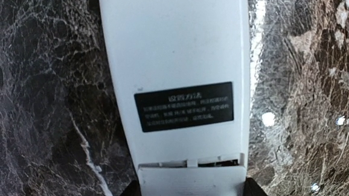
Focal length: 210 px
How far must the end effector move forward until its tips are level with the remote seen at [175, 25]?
roughly 0.7 centimetres

